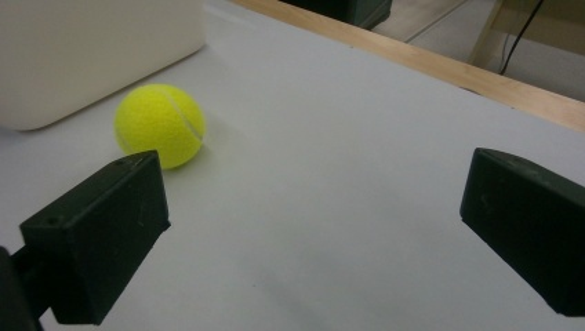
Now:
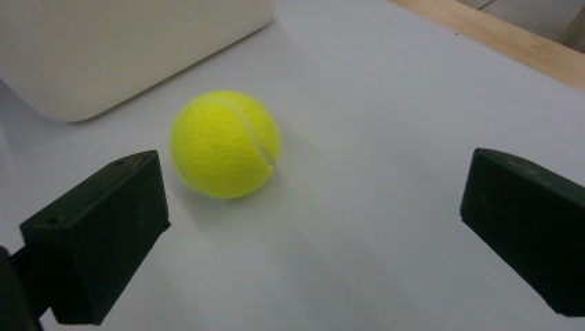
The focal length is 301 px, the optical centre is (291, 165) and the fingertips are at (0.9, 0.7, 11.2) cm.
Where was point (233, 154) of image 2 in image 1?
[163, 124]
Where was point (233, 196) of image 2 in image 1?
[170, 165]
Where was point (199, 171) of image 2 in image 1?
[137, 140]
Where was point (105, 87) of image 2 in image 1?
[58, 98]
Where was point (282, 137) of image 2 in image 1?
[206, 117]
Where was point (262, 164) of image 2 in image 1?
[189, 134]
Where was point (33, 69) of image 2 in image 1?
out of view
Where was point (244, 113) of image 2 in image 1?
[172, 96]
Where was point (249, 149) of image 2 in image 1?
[175, 121]
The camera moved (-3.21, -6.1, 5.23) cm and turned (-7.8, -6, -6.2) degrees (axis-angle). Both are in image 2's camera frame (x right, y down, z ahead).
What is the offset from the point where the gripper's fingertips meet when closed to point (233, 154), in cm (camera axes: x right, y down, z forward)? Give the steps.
In image 1: (163, 124)
Lens distortion: small
Without the rotation = (163, 124) rotated by (7.8, 6, 6.2) degrees = (203, 72)
Parallax in y = 72 - 154 = -82 px
Pixels from centre = 72 - 165 = -93 px
Depth = (focal length * move down - pixels from centre * move ahead) / parallax = (301 * (-6.1) - (-93) * 5.23) / (-82) = (-1836.1 - (-486.39)) / (-82) = -1349.71 / (-82) = 16.5 cm
Right of the camera = (x - centre x) * depth / focal length = (233 - 291) * 16.5 / 301 = -3.2 cm
Down from the camera = (y - centre y) * depth / focal length = (154 - 165) * 16.5 / 301 = -0.6 cm
Offset = (right, down, depth) - fingertips = (-3.2, -0.6, 16.5) - (0.9, 0.7, 11.2) = (-4.1, -1.3, 5.3) cm
Is that point where the fingertips would close? no
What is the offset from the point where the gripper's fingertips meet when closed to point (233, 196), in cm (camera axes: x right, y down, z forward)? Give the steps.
In image 1: (170, 165)
Lens distortion: small
Without the rotation = (170, 165) rotated by (7.8, 6, 6.2) degrees = (207, 113)
Parallax in y = 113 - 196 = -83 px
Pixels from centre = 113 - 165 = -52 px
Depth = (focal length * move down - pixels from centre * move ahead) / parallax = (301 * (-6.1) - (-52) * 5.23) / (-83) = (-1836.1 - (-271.96)) / (-83) = -1564.14 / (-83) = 18.8 cm
Right of the camera = (x - centre x) * depth / focal length = (233 - 291) * 18.8 / 301 = -3.6 cm
Down from the camera = (y - centre y) * depth / focal length = (196 - 165) * 18.8 / 301 = 1.9 cm
Offset = (right, down, depth) - fingertips = (-3.6, 1.9, 18.8) - (0.9, 0.7, 11.2) = (-4.5, 1.2, 7.6) cm
Is that point where the fingertips would close? no
